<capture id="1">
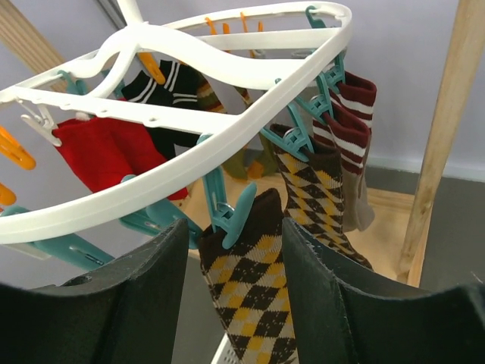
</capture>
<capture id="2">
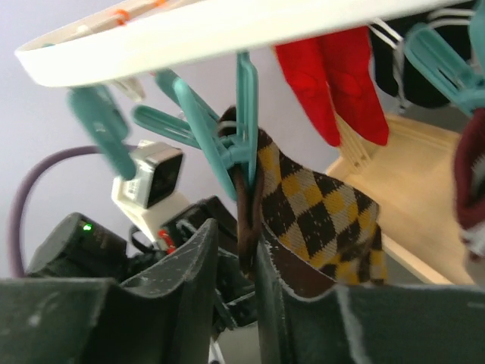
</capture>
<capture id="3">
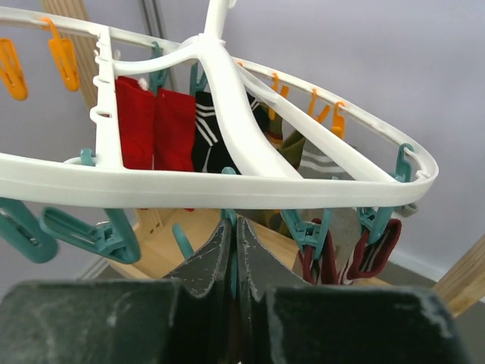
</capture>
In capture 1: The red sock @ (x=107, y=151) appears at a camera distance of 40.5 centimetres.
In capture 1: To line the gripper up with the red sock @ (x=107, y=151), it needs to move 18.1 centimetres left.
